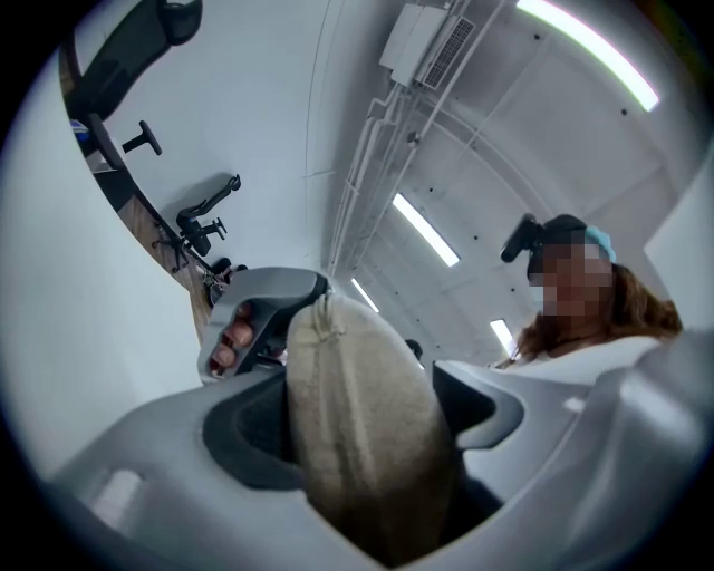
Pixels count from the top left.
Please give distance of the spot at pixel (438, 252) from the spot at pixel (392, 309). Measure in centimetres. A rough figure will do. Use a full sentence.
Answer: As the crow flies, the spot at pixel (438, 252) to the spot at pixel (392, 309) is 367cm.
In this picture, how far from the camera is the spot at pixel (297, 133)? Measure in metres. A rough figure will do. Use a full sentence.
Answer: The distance from the camera to the spot at pixel (297, 133) is 1.54m.
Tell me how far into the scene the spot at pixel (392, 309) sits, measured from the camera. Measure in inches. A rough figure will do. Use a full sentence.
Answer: The camera sees the spot at pixel (392, 309) at a depth of 215in.
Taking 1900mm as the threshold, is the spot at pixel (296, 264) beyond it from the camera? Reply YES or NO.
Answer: YES
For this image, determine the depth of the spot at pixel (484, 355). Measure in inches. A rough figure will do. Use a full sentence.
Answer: In camera coordinates, the spot at pixel (484, 355) has a depth of 126in.
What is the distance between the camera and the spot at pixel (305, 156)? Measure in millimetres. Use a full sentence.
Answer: Measured from the camera, the spot at pixel (305, 156) is 1915mm away.
